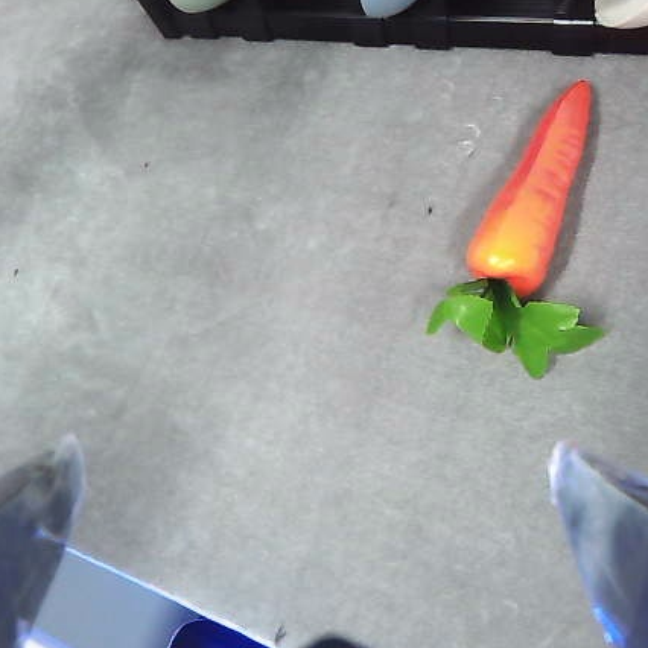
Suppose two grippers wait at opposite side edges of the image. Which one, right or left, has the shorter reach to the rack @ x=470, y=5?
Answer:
right
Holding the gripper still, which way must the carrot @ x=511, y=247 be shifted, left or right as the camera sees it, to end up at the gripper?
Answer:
left
